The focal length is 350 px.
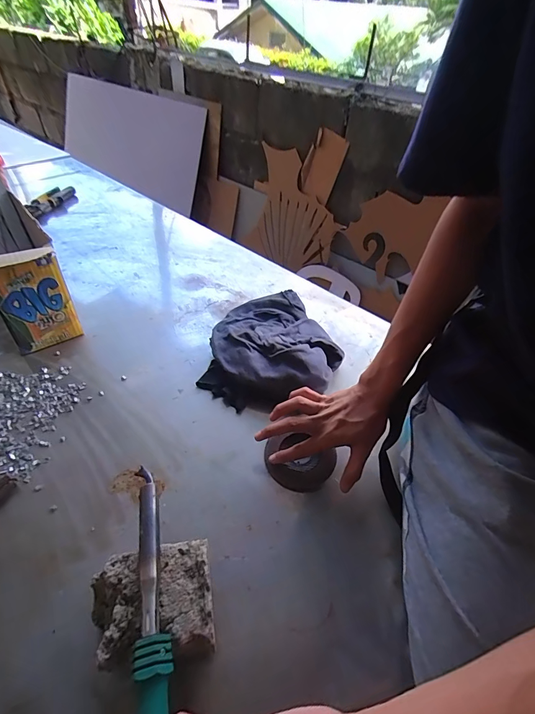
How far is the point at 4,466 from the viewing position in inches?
17.09

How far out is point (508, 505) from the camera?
29.6 centimetres

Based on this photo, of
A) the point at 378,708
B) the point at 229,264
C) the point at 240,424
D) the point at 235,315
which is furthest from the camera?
the point at 229,264

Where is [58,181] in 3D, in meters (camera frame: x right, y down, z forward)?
(-0.683, -0.571, 1.137)

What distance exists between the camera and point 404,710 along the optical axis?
0.744 ft

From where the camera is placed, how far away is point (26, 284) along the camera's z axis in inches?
20.24

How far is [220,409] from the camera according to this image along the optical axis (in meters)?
0.523

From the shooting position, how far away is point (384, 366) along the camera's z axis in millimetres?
423

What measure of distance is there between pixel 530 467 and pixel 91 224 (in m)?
1.045

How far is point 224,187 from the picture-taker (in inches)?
65.64

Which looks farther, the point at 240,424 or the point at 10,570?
the point at 240,424

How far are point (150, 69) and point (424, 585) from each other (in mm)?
2315

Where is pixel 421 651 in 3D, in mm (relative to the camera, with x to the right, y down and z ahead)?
(131, 250, 297)

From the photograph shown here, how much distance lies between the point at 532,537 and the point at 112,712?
37.1cm

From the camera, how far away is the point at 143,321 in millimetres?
650

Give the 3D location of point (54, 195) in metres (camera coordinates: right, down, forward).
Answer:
(-0.634, -0.481, 1.042)

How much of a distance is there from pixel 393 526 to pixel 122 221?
0.942m

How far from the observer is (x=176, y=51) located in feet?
5.541

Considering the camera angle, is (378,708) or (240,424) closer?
(378,708)

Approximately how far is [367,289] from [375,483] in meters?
1.128

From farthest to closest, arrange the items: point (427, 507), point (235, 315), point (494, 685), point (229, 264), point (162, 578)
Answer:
point (229, 264) > point (235, 315) > point (427, 507) > point (162, 578) > point (494, 685)

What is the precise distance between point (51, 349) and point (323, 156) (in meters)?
1.181

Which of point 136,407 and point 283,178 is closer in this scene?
point 136,407
